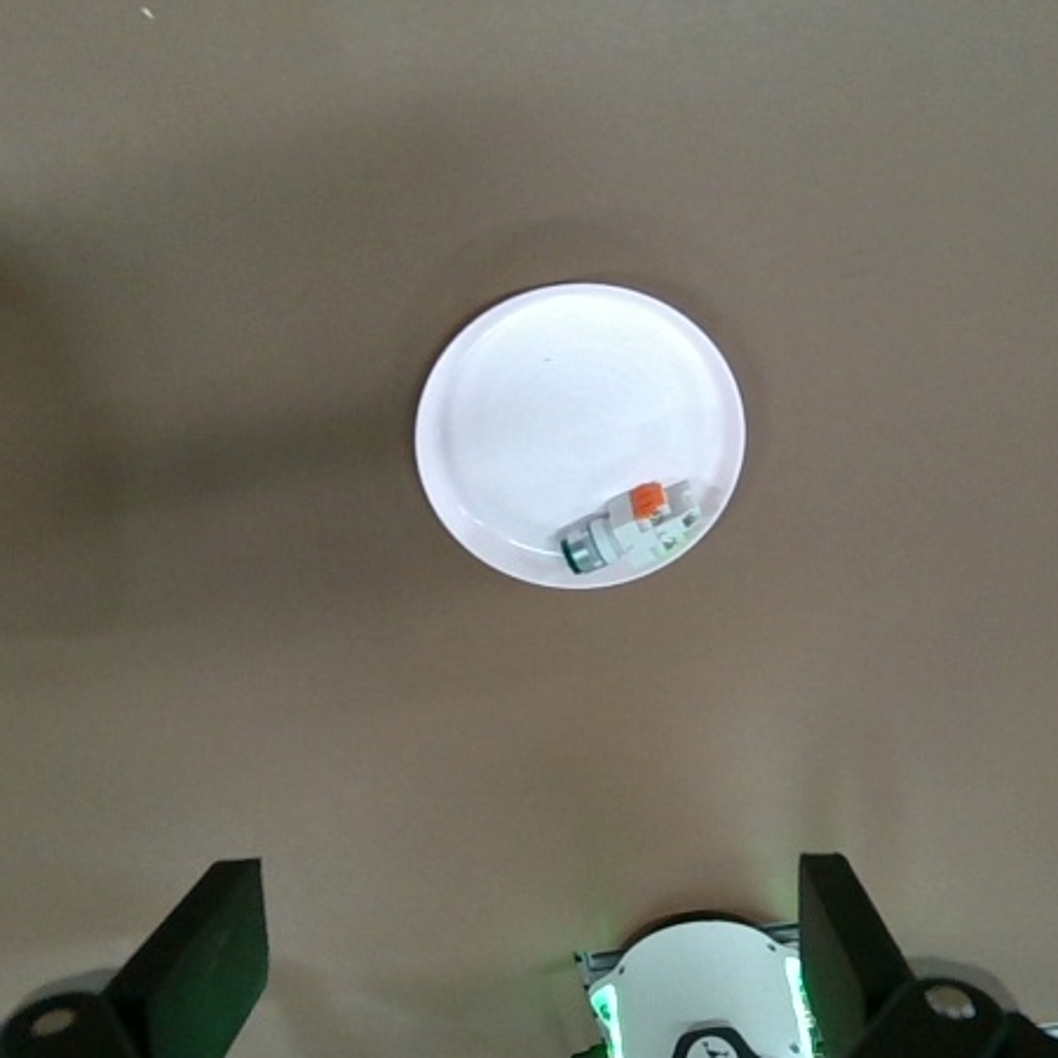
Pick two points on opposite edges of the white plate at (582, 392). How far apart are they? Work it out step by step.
Real size ≈ 18.6 cm
Opposite edges: (416, 436), (744, 436)
Size in the image = 744 − 416 = 328 px
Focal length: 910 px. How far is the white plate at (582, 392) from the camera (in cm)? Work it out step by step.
Depth = focal length × real size / size in the image = 910 × 18.6 / 328 = 51.6 cm
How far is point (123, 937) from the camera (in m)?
0.71
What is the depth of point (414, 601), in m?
0.57
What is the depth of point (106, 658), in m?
0.58
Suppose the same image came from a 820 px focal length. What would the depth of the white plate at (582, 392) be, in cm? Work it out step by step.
Depth = focal length × real size / size in the image = 820 × 18.6 / 328 = 46.5 cm
